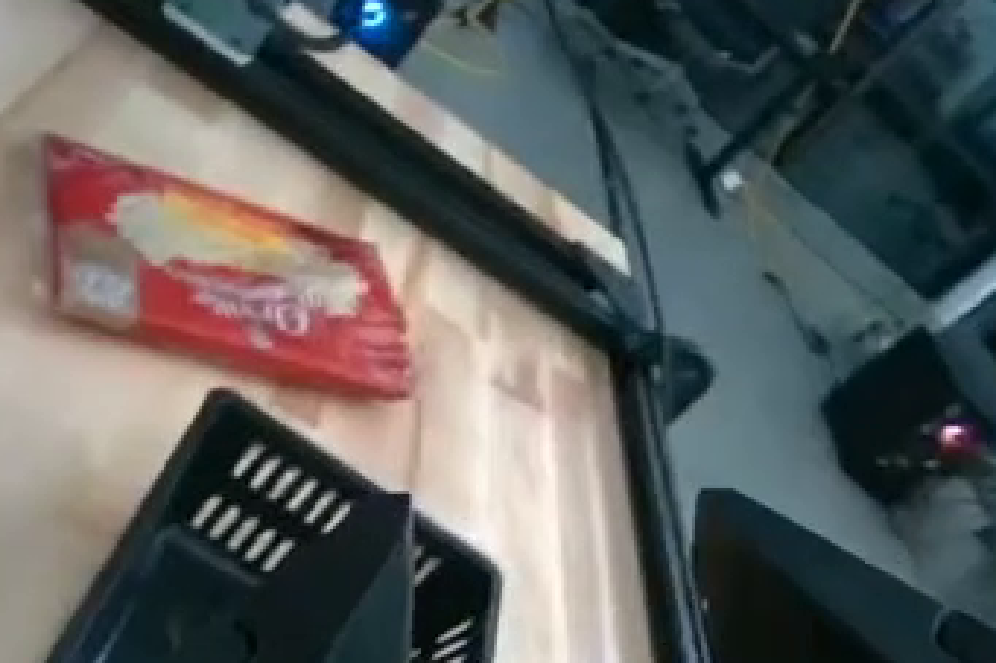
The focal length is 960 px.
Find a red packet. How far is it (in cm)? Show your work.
Pixel: (188, 270)
Edge pixels: (52, 222), (404, 340)
Size in the image = sqrt((404 - 52)**2 + (340 - 222)**2) = 371 px
Physical size ~ 15.3 cm
Distance from the camera = focal length * physical size / size in the image = 960 * 15.3 / 371 = 39.6 cm
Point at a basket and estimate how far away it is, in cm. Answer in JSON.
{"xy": [252, 489], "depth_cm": 30.0}
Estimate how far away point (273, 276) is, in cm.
40.9
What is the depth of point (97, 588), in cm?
23.8
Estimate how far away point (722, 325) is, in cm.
356.7
